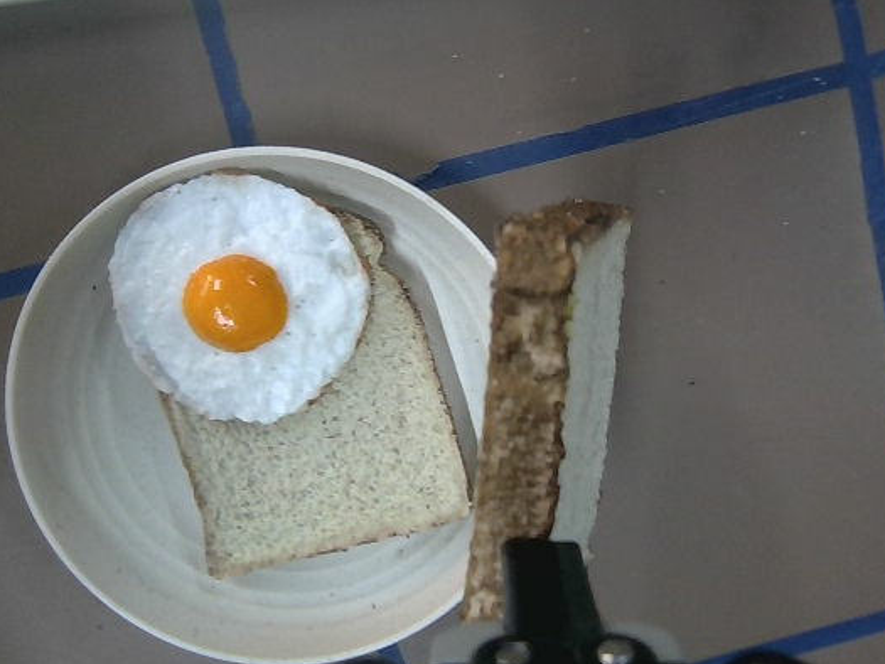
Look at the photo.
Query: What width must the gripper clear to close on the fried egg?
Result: Something like 9.2 cm.
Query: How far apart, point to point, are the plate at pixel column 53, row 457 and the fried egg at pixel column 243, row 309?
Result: roughly 9.8 cm
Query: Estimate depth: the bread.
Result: Roughly 15.4 cm from the viewpoint.
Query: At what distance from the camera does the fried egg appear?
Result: Somewhere near 27.8 cm.
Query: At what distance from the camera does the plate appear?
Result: About 29.7 cm.
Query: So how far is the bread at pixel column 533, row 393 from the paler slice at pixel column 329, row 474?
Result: Around 17.3 cm.
